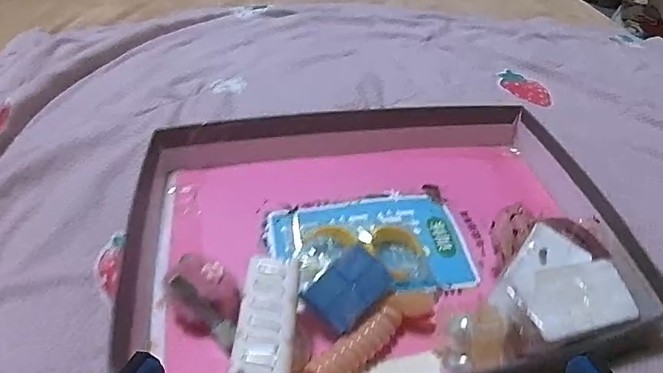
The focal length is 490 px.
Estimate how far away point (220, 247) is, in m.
0.304
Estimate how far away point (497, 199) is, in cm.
35.8
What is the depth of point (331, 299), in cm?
24.4
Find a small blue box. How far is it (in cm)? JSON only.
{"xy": [355, 282], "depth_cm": 25.0}
